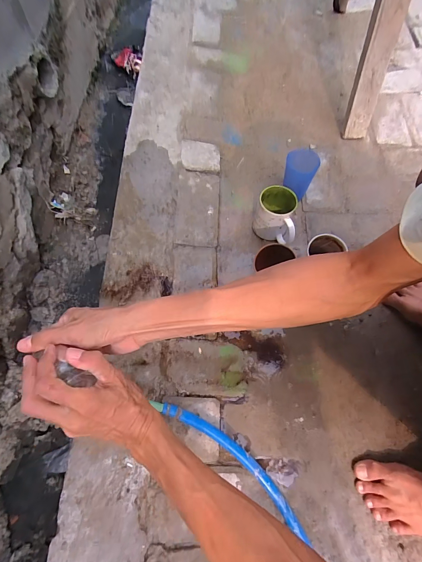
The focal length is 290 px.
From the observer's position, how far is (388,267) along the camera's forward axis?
0.306 m

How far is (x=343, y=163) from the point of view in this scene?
771mm

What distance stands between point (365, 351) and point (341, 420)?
0.160 meters

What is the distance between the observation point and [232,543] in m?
0.270

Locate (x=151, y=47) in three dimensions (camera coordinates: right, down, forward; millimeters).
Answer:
(-186, -724, 893)

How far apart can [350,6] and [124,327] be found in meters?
1.380

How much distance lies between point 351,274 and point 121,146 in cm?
114.5

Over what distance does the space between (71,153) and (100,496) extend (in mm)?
1178

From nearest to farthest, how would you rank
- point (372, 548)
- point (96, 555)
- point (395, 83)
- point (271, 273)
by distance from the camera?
point (271, 273)
point (96, 555)
point (372, 548)
point (395, 83)

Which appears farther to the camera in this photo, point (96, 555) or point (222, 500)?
point (96, 555)

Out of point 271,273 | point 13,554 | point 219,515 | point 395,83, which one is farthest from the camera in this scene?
point 395,83

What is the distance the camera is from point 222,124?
82.4 centimetres

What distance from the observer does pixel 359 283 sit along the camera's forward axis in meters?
0.338

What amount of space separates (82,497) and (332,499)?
0.421 metres

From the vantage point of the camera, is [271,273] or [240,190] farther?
[240,190]

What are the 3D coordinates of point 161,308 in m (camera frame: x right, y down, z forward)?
(-0.063, 0.035, 0.365)

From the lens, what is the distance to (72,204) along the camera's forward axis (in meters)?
1.087

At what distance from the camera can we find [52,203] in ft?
3.478

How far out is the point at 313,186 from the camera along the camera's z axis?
74.3 cm

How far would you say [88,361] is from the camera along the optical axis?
33.3cm

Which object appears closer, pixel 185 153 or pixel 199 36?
pixel 185 153

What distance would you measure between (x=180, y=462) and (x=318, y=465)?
334 millimetres

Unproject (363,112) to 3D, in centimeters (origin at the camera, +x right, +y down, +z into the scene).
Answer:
(39.1, -43.2, 73.6)
